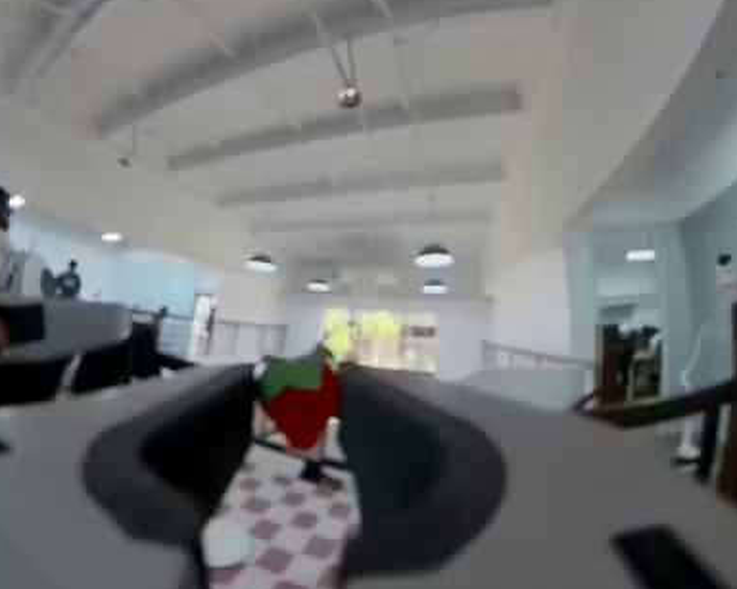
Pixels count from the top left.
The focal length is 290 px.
Q1. Could you figure out which of the spot at pixel (261, 0) and the spot at pixel (64, 183) is farther away?
A1. spot at pixel (64, 183)

Q2. Does the camera see the spot at pixel (365, 217) from a shorter distance than the spot at pixel (235, 125)?
A2. no

Q3. What's the distance from my viewpoint to the spot at pixel (252, 23)? Report lengths in metres.
A3. 1.71

Q4. How much distance separates the camera from the spot at pixel (540, 346)? Report lengths in metres.
A4. 3.96

Q5. Judging from the image, how far is the spot at pixel (365, 217) from the spot at pixel (235, 229)? Report lengths in metres.
A5. 3.02

Q6. Distance of the spot at pixel (235, 229) from the lens? Report lengths in metres.
A6. 6.01

